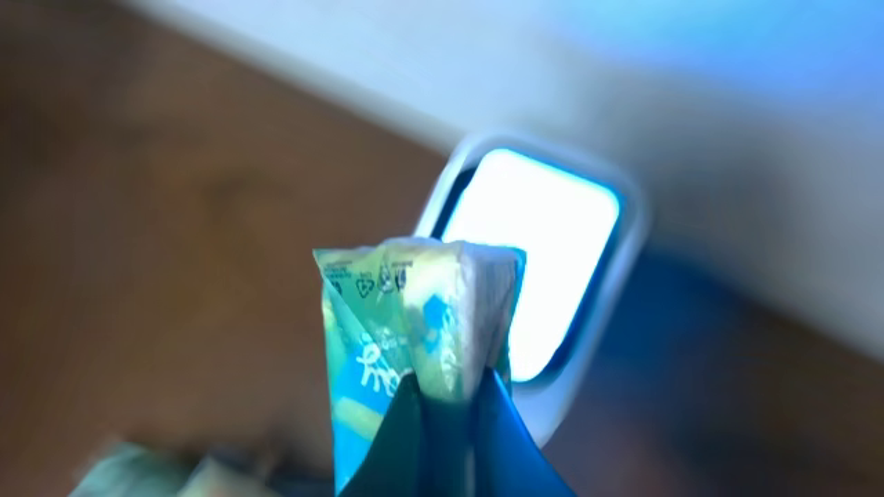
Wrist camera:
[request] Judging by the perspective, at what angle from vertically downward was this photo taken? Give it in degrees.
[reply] about 21 degrees
